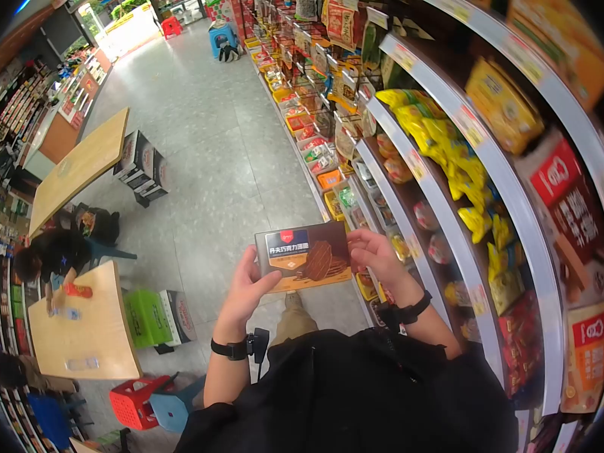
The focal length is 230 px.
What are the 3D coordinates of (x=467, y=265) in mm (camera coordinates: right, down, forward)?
(365, 84, 412)

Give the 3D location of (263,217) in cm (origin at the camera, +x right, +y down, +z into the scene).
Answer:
(-29.7, -7.1, 175.6)

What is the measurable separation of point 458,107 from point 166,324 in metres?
1.719

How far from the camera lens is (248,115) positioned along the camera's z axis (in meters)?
2.106

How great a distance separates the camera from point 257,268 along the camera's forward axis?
39.3cm

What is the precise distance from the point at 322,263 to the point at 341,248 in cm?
4.1

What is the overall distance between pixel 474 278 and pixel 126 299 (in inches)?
66.18

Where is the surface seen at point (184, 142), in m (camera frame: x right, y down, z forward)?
(-1.202, -0.863, 2.041)

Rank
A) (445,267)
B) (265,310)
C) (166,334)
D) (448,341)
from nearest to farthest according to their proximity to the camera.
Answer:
(448,341) < (445,267) < (166,334) < (265,310)

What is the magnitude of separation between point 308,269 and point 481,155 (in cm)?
35.5

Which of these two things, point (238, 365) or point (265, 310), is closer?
point (238, 365)

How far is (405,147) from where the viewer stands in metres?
0.508

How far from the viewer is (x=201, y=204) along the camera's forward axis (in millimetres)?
1816

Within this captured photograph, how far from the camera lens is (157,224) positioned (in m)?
1.764

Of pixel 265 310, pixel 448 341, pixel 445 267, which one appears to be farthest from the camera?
pixel 265 310

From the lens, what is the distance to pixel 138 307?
109.0cm

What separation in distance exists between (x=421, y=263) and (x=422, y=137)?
0.362 metres

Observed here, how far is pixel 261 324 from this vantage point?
1.520 meters

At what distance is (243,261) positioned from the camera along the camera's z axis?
38.8 centimetres

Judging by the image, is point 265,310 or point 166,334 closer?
point 166,334

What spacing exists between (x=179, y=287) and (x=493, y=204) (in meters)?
1.874

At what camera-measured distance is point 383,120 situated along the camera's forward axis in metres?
0.543

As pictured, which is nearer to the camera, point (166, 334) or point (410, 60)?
point (410, 60)
